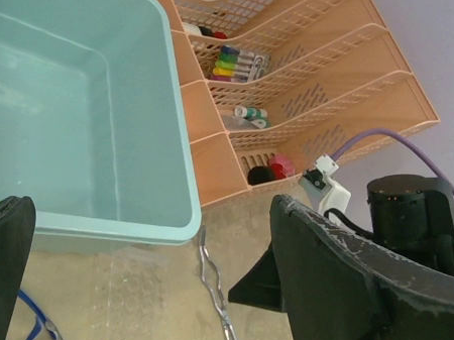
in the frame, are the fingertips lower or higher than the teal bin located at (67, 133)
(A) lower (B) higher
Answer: A
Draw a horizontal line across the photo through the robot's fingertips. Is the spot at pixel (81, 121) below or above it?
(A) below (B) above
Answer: B
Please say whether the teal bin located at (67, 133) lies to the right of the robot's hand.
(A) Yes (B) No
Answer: B
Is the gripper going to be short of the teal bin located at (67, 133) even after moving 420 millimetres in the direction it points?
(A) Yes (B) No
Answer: B
